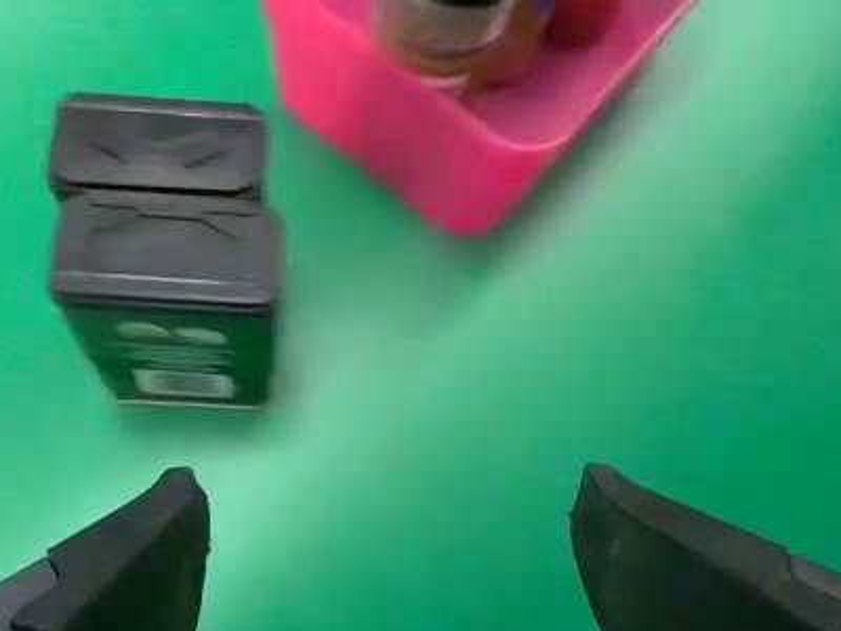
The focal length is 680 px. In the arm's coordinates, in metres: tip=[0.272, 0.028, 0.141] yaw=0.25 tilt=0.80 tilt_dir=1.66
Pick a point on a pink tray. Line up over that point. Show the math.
Pink tray: at (457, 154)
Going straight down, the gripper lands at: (295, 607)
Error right in the image ~ 0.046 m
Error up in the image ~ 0.140 m
Image right, in the arm's axes = (cos(yaw), sin(yaw)) = (cos(0.25), sin(0.25)) = (0.969, 0.247)
Image up, in the arm's axes = (-sin(yaw), cos(yaw)) = (-0.247, 0.969)
Move = error right * image right + error up * image up = 0.046 * (0.969, 0.247) + 0.140 * (-0.247, 0.969) = (0.010, 0.147) m
New position = tip + move = (0.272, 0.028) + (0.010, 0.147) = (0.282, 0.175) m
Length of the move = sqrt(0.010**2 + 0.147**2) = 0.147 m
Lined up before the move (within 0.02 m)? 0.147 >= 0.02, so no
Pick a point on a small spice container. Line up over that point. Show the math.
Small spice container: at (438, 34)
Going straight down, the gripper lands at: (295, 607)
Error right in the image ~ 0.031 m
Error up in the image ~ 0.159 m
Image right, in the arm's axes = (cos(yaw), sin(yaw)) = (cos(0.25), sin(0.25)) = (0.969, 0.247)
Image up, in the arm's axes = (-sin(yaw), cos(yaw)) = (-0.247, 0.969)
Move = error right * image right + error up * image up = 0.031 * (0.969, 0.247) + 0.159 * (-0.247, 0.969) = (-0.009, 0.162) m
New position = tip + move = (0.272, 0.028) + (-0.009, 0.162) = (0.263, 0.190) m
Length of the move = sqrt((-0.009)**2 + 0.162**2) = 0.162 m
Lined up before the move (within 0.02 m)? 0.162 >= 0.02, so no
